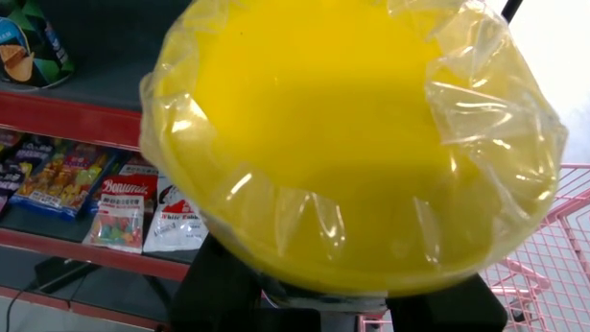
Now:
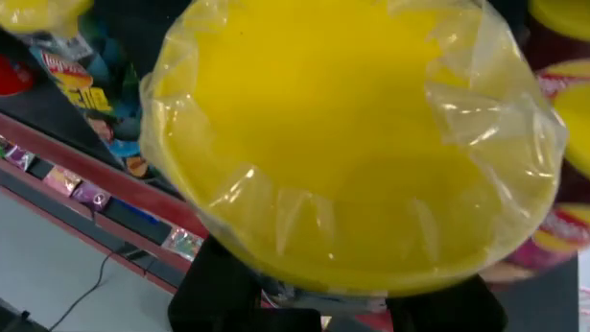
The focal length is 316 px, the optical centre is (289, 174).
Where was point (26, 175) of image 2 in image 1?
out of view
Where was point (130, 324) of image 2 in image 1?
out of view
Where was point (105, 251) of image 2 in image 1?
[9, 294]
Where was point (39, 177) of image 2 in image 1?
out of view
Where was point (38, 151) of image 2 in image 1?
out of view
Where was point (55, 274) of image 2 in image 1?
out of view
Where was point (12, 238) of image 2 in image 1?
out of view
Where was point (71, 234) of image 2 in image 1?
out of view
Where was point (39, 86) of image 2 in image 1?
out of view
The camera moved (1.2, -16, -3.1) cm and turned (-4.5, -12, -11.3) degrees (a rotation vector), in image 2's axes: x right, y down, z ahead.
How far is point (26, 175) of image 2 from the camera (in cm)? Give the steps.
In image 1: out of view, so can't triangulate
Depth by eye ≈ 93.9 cm
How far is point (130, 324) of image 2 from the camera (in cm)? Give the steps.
In image 1: out of view, so can't triangulate
Depth by eye ≈ 111.3 cm
